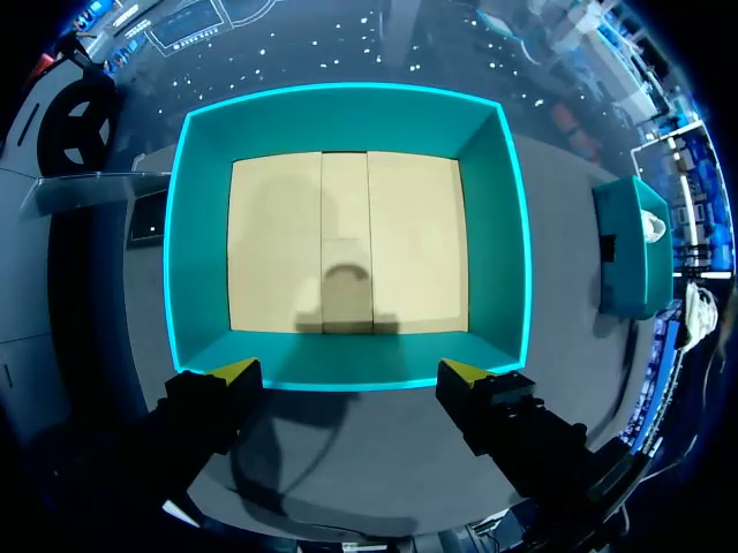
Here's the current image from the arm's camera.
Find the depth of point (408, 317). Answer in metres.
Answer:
Roughly 0.331 m from the viewpoint.
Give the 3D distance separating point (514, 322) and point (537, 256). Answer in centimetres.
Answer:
approx 21.0 cm
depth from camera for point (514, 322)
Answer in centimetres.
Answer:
The depth is 22.0 cm.
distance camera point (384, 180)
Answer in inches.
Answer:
It's about 12.9 in away.
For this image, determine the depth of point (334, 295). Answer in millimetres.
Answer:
Estimated at 329 mm.
